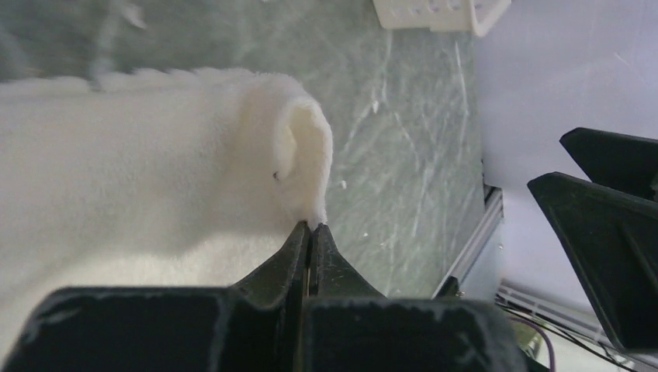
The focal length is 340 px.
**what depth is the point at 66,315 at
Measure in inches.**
1.3 in

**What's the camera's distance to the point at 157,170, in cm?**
15.5 cm

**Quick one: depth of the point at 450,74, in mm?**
379 mm

